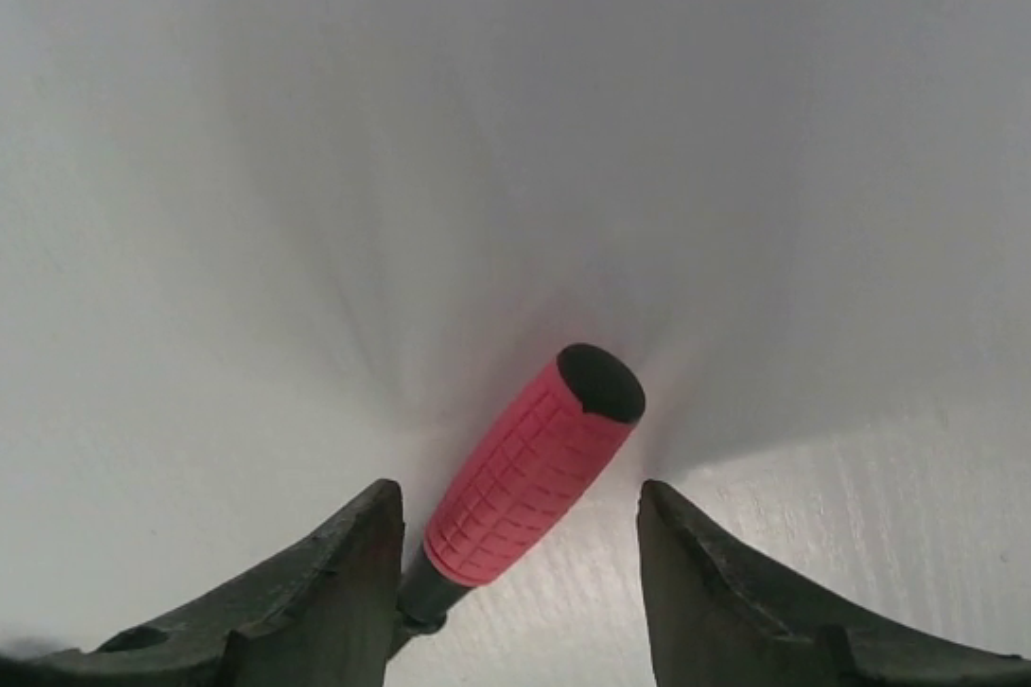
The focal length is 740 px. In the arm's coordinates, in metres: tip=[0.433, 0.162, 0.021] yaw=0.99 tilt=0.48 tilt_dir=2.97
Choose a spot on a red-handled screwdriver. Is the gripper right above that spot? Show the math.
Red-handled screwdriver: pixel (562, 428)
Spot straight below the gripper: (518, 491)
Error right in the image ≈ 0.011 m
Error up in the image ≈ 0.023 m
Image right, in the arm's axes = (cos(yaw), sin(yaw)) = (cos(0.99), sin(0.99)) = (0.549, 0.836)
Image up, in the arm's axes = (-sin(yaw), cos(yaw)) = (-0.836, 0.549)
Move = error right · image right + error up · image up = 0.011 · (0.549, 0.836) + 0.023 · (-0.836, 0.549) = (-0.013, 0.022) m
Target = tip + move = (0.433, 0.162) + (-0.013, 0.022) = (0.420, 0.184) m
Distance to move = √((-0.013)² + 0.022²) = 0.026 m
Lined up (within 0.02 m)? 0.026 ≥ 0.02, so no
